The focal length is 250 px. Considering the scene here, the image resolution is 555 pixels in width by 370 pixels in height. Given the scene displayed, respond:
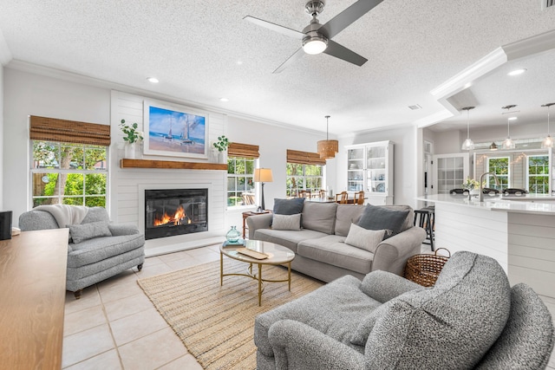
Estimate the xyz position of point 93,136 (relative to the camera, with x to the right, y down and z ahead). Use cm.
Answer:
(-267, -70, 369)

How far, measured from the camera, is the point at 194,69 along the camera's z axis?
3.30m

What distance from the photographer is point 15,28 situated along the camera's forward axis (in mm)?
2447

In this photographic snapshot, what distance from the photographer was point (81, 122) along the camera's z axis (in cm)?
360

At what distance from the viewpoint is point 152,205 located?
4.26 meters

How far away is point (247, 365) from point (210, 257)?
2333mm

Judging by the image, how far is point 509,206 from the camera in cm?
282

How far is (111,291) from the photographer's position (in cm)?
271

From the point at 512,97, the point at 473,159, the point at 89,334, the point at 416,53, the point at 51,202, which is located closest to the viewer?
the point at 89,334

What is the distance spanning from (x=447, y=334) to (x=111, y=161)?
14.5 ft

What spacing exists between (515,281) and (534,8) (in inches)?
103

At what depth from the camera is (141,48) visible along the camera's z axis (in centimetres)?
278

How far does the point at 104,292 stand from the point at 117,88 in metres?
2.92

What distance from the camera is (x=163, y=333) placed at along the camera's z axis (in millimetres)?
2016

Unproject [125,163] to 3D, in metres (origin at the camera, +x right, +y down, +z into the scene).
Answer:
(-2.29, -0.33, 3.82)

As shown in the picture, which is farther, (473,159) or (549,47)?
(473,159)

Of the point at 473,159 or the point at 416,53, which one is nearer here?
the point at 416,53

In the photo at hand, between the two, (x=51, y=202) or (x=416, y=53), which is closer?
(x=416, y=53)

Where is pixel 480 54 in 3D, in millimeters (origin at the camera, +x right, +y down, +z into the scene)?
(2278, -1467, 2850)

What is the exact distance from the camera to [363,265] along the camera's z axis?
2.49 meters

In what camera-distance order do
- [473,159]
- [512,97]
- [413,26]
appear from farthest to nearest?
[473,159], [512,97], [413,26]

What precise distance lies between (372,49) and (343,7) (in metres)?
0.82

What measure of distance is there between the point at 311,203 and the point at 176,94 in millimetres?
2861
